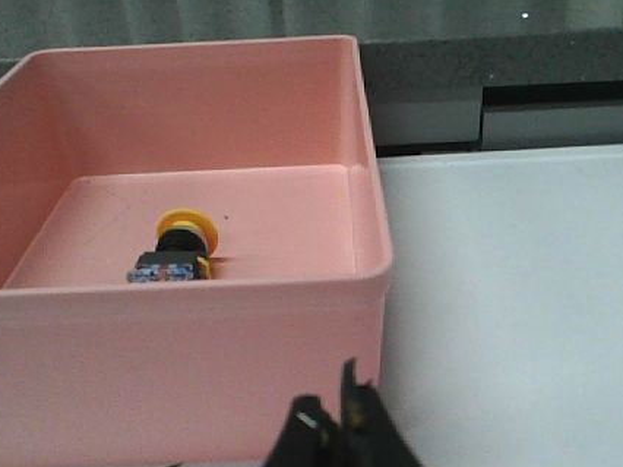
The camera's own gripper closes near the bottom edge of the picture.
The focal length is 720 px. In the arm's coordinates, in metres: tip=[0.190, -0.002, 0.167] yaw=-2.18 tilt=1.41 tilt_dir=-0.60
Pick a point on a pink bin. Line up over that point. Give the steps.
Pink bin: at (126, 357)
Going straight down, the gripper lands: below the image
Error right in the image ≈ -0.087 m
Error up in the image ≈ 0.139 m
Image right, in the arm's axes = (cos(yaw), sin(yaw)) = (cos(-2.18), sin(-2.18)) = (-0.572, -0.820)
Image up, in the arm's axes = (-sin(yaw), cos(yaw)) = (0.820, -0.572)
Move = error right * image right + error up * image up = -0.087 * (-0.572, -0.820) + 0.139 * (0.820, -0.572) = (0.164, -0.008) m
New position = tip + move = (0.190, -0.002) + (0.164, -0.008) = (0.354, -0.010) m
Length of the move = sqrt(0.164^2 + (-0.008)^2) = 0.164 m
Lined up before moving (within 0.02 m)? 0.164 >= 0.02, so no
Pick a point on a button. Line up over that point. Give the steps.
Button: at (176, 251)
Going straight down, the gripper lands: below the image
Error right in the image ≈ -0.098 m
Error up in the image ≈ 0.273 m
Image right, in the arm's axes = (cos(yaw), sin(yaw)) = (cos(-2.18), sin(-2.18)) = (-0.572, -0.820)
Image up, in the arm's axes = (-sin(yaw), cos(yaw)) = (0.820, -0.572)
Move = error right * image right + error up * image up = -0.098 * (-0.572, -0.820) + 0.273 * (0.820, -0.572) = (0.280, -0.076) m
New position = tip + move = (0.190, -0.002) + (0.280, -0.076) = (0.470, -0.078) m
Length of the move = sqrt(0.280^2 + (-0.076)^2) = 0.290 m
Lined up before moving (within 0.02 m)? 0.290 >= 0.02, so no
